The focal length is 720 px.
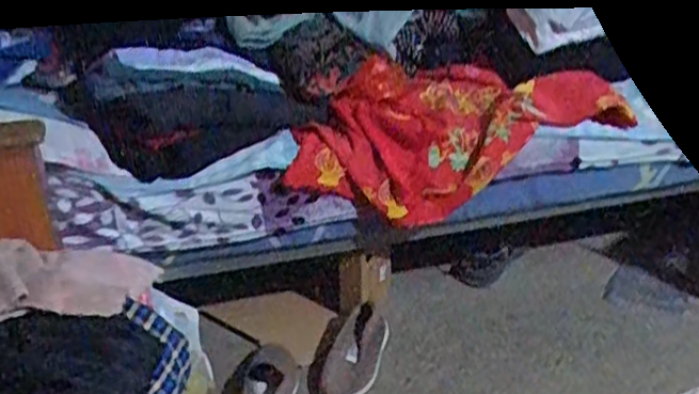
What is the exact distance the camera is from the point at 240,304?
1382 mm

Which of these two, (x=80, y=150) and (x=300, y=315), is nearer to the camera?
(x=80, y=150)

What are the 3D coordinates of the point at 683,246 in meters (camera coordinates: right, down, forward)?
(0.714, 0.105, 1.544)

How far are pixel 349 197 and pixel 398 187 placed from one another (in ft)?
0.32

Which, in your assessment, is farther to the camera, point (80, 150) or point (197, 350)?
point (197, 350)

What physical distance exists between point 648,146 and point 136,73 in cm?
101.0

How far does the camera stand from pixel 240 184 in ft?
3.90

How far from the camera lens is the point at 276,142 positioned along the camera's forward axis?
120.9 cm

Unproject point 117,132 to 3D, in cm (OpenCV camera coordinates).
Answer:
(-33.0, -9.1, 103.2)

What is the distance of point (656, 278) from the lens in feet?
5.16

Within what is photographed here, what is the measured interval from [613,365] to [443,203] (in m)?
0.43

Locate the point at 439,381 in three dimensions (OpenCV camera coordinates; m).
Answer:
(0.157, 0.324, 1.268)

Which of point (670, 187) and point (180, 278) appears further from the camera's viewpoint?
point (670, 187)

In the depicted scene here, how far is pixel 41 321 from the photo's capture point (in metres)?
0.68

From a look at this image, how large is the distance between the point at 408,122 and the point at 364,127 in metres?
0.08

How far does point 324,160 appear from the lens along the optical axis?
1.27m

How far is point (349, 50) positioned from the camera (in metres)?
1.34

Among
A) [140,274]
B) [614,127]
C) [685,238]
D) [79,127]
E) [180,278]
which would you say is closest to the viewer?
[140,274]

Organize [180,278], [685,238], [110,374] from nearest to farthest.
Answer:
1. [110,374]
2. [180,278]
3. [685,238]

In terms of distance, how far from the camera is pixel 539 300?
152.3 cm

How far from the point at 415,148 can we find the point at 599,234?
0.49m

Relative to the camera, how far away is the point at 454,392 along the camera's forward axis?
1.24 meters

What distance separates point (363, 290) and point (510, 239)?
0.32 metres
